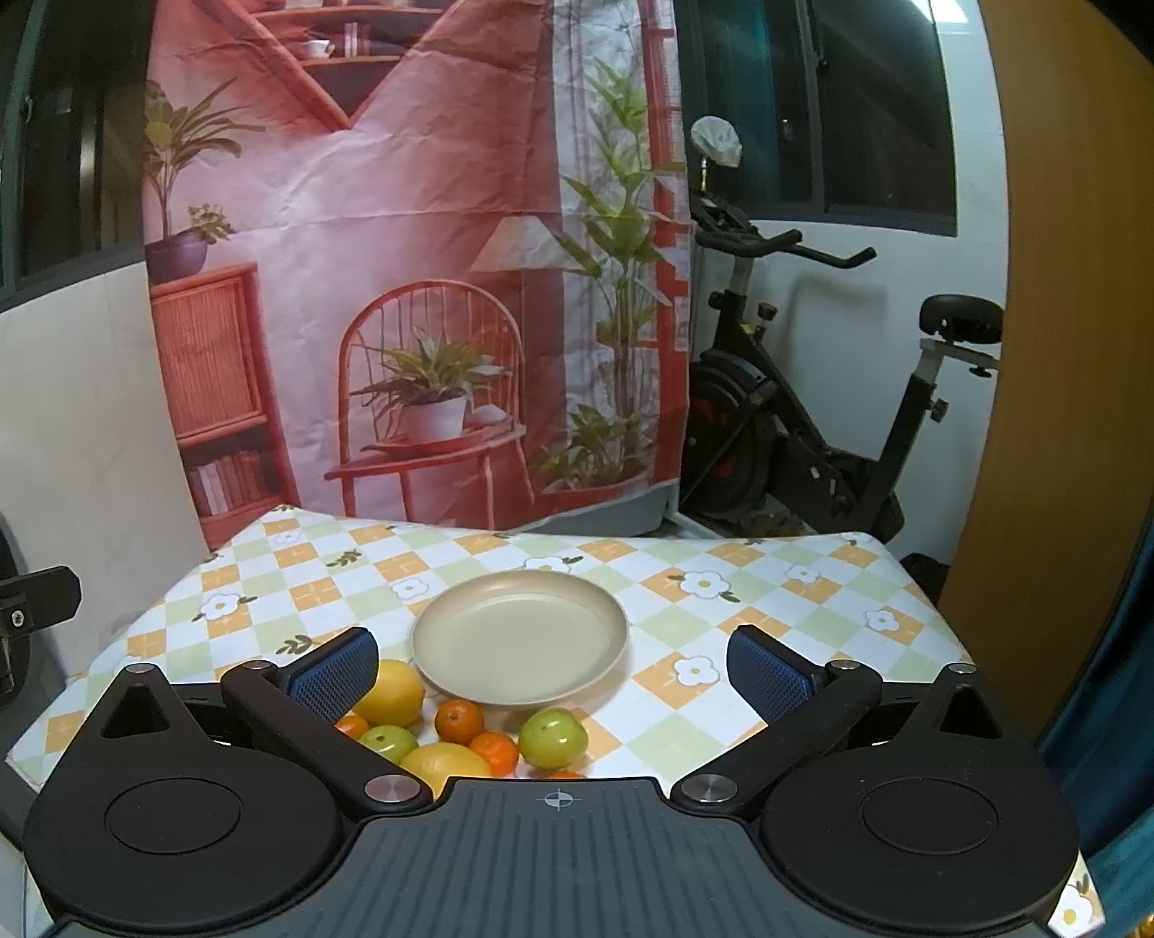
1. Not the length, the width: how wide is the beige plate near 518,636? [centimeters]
approx. 19.6cm
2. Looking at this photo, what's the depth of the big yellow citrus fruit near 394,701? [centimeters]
approx. 37.7cm
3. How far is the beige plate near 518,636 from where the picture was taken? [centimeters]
approx. 50.2cm
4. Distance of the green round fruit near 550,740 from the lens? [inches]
approx. 13.7in
